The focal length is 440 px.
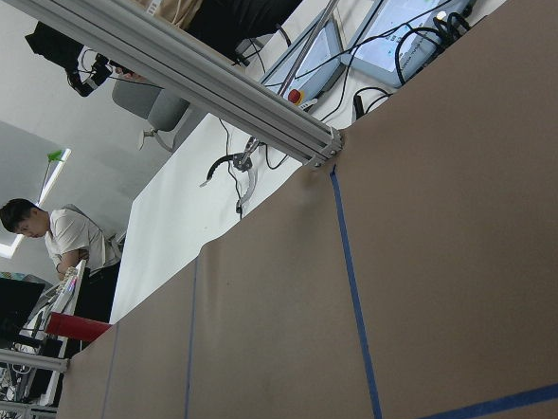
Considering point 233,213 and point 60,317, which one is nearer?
point 233,213

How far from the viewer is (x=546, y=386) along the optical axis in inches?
13.26

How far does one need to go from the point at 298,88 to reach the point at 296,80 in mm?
35

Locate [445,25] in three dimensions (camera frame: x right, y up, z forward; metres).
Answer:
(0.233, 0.258, 0.615)

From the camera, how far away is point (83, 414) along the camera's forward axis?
1.116 m

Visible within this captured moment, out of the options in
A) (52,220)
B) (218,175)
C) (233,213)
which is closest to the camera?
(233,213)

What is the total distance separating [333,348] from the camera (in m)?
0.522

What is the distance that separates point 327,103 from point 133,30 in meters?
0.509

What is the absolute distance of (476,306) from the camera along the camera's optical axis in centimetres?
40.3

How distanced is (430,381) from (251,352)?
0.301 meters

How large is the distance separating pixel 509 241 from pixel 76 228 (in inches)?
99.35

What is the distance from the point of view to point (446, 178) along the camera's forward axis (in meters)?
0.479

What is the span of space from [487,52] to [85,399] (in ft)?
3.920

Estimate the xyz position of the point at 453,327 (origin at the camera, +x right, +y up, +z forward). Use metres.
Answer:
(0.163, -0.111, 0.413)

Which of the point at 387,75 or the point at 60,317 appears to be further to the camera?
the point at 60,317

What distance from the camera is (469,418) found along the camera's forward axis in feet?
1.224

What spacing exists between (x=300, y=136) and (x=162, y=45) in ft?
0.721

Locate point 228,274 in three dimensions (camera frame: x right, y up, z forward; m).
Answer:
(-0.089, -0.115, 0.777)

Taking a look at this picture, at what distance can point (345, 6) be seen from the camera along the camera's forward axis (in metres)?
0.994

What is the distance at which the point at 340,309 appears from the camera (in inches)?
21.03

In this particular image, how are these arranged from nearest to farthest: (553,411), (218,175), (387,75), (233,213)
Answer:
1. (553,411)
2. (387,75)
3. (233,213)
4. (218,175)

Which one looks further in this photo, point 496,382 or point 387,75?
point 387,75

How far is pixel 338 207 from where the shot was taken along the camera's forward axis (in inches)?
23.79
